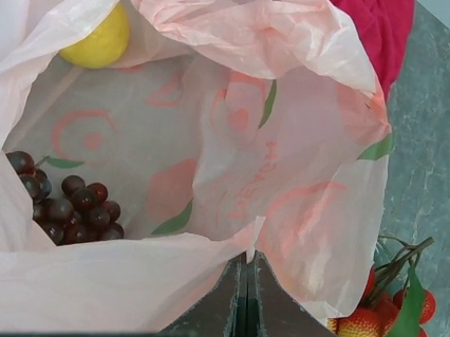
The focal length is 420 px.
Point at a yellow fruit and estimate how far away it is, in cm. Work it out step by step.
Location: (100, 50)
Edges: (76, 64), (128, 23)
Apparent size = sqrt((128 - 76)**2 + (64 - 23)**2) = 66 px
Actual size ~ 6.4 cm
Depth = focal length * actual size / apparent size = 420 * 6.4 / 66 = 40.7 cm
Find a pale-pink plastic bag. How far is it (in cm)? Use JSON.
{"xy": [239, 111], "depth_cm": 37.9}
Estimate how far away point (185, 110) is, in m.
0.432
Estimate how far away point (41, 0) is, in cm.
24.8
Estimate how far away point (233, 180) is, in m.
0.353
